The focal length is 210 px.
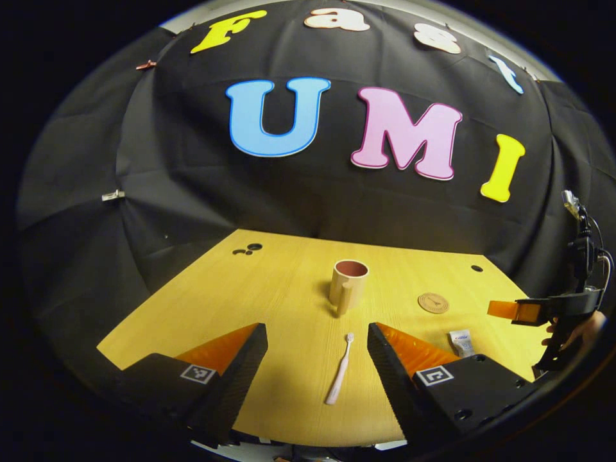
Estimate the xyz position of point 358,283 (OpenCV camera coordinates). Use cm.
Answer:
(10.0, 12.0, 38.9)

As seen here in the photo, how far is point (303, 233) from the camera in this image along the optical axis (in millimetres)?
744

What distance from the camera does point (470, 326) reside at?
306 mm

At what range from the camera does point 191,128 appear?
0.548 meters

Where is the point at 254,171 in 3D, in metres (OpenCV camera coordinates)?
(-0.175, -0.219, 0.628)

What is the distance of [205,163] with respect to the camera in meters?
0.614

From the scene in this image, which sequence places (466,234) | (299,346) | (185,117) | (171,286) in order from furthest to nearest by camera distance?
1. (466,234)
2. (185,117)
3. (171,286)
4. (299,346)

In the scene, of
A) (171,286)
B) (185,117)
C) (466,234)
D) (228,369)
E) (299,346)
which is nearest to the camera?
(228,369)

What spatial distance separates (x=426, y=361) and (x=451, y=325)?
0.397 m

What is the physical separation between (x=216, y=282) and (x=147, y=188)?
48.0 cm

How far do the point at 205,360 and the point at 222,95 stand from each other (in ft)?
2.425

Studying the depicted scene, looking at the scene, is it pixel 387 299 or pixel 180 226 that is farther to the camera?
pixel 180 226

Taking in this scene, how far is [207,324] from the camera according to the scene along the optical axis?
32.6cm

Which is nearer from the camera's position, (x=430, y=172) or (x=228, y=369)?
(x=228, y=369)

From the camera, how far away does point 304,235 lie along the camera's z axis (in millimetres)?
747

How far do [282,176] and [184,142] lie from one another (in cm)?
40.3

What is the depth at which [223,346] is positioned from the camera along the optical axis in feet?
0.332

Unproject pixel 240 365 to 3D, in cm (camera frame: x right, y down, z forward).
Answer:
(-3.7, 8.0, 8.3)

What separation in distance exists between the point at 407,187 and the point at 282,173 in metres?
0.400

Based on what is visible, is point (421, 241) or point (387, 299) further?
point (421, 241)

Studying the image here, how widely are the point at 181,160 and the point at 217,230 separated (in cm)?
34.0

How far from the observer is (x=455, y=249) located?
676 mm

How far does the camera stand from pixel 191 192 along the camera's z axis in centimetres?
65.9
